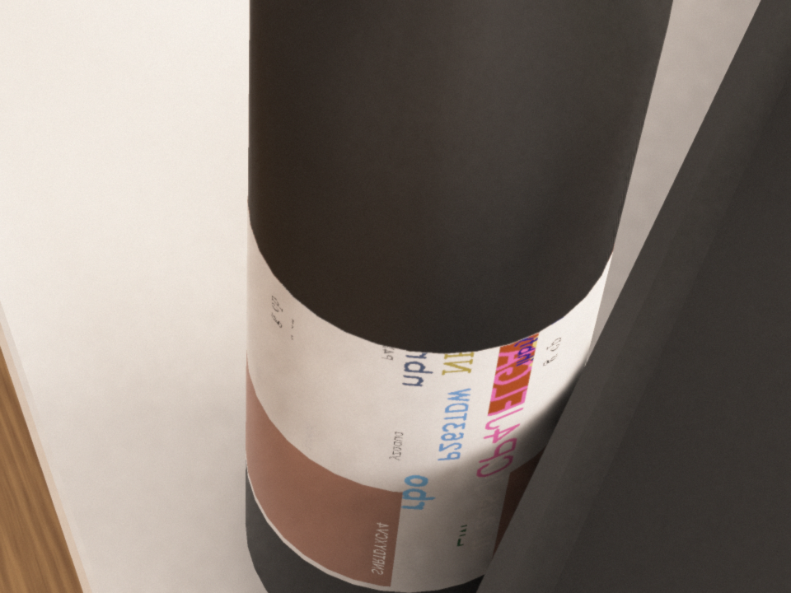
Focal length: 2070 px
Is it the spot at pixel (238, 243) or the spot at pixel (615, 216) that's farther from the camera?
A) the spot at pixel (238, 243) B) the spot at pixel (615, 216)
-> A
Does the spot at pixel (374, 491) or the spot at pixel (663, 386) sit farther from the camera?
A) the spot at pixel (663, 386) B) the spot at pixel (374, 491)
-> A
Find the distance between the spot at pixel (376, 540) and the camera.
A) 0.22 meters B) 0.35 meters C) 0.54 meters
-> C
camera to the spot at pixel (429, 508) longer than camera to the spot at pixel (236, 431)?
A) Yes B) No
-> B
